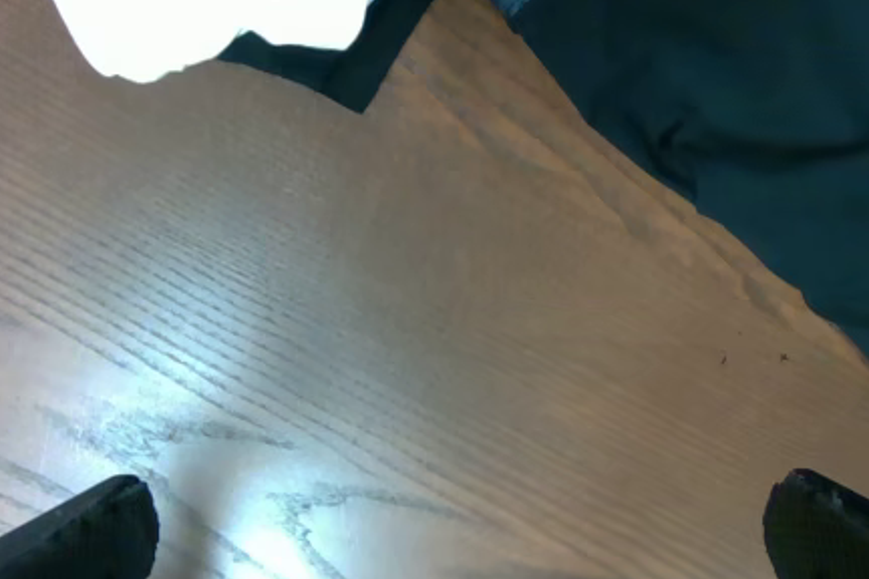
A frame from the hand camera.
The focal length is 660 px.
<question>How far do I need to slide sideways to line up with the dark cloth at (787, 51)? Roughly is fine.</question>
<answer>17 cm to the right, approximately.</answer>
<question>How far is the dark cloth at (787, 51) beyond where the jaws currently end, along the gripper axis? Roughly is fine.</question>
<answer>29 cm.</answer>
<question>Vertically, in the gripper's view, how far is the dark cloth at (787, 51) from the jaws' center line? Roughly is fine.</question>
<answer>That's 3 cm up, gripper frame.</answer>
